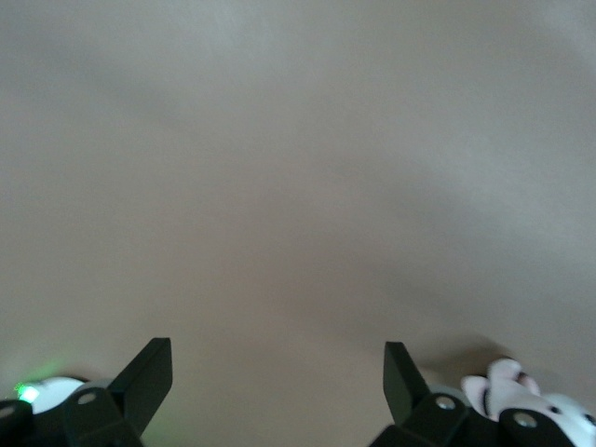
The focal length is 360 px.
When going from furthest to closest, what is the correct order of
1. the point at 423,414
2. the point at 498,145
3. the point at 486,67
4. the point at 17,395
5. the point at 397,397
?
the point at 17,395 → the point at 498,145 → the point at 486,67 → the point at 397,397 → the point at 423,414

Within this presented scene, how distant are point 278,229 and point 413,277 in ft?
0.69

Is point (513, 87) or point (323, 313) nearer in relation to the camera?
point (513, 87)

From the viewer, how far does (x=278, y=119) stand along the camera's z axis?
472mm

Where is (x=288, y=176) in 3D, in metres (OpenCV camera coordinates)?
(-0.017, -0.070, 0.495)

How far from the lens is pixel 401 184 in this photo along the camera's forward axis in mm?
489

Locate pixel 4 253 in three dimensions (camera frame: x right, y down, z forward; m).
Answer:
(-0.462, 0.041, 0.557)

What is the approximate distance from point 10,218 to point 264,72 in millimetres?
439

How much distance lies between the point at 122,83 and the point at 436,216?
0.46m

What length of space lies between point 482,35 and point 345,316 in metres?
0.42

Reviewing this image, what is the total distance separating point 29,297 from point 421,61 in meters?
0.68

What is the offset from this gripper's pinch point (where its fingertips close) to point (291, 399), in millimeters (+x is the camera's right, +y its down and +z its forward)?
(-6, 232, 451)

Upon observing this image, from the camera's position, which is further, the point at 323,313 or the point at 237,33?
the point at 323,313

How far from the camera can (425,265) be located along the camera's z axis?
525mm

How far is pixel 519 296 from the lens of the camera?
1.744 feet

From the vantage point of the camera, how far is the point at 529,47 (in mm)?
428

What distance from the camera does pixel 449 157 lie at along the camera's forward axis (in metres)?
0.47

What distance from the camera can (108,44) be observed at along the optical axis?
0.45m

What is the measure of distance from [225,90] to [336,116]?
0.482ft

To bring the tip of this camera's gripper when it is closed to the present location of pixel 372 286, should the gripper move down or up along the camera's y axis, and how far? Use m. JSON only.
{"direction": "down", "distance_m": 0.026}

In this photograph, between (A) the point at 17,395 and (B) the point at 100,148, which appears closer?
(B) the point at 100,148

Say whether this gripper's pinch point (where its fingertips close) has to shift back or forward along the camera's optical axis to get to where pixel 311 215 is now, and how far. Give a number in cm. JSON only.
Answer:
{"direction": "forward", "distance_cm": 34.6}

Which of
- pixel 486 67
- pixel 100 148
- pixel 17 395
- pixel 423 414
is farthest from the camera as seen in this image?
pixel 17 395

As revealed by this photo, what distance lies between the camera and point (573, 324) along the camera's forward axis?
1.775 feet

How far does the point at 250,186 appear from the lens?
1.647 feet

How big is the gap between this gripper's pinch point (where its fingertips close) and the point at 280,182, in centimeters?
35.7

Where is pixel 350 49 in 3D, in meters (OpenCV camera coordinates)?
(0.061, -0.218, 0.441)
